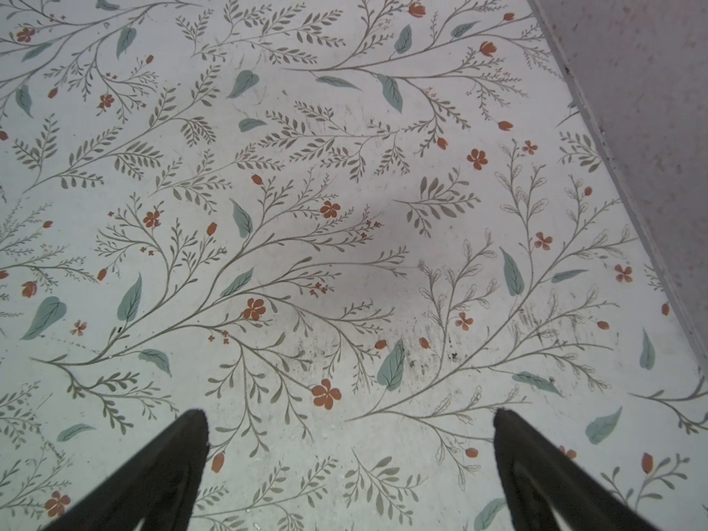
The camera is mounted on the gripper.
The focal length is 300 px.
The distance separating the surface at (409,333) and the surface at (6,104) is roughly 375mm.
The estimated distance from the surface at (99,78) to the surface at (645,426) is 490mm.
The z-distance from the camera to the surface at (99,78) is 250mm.
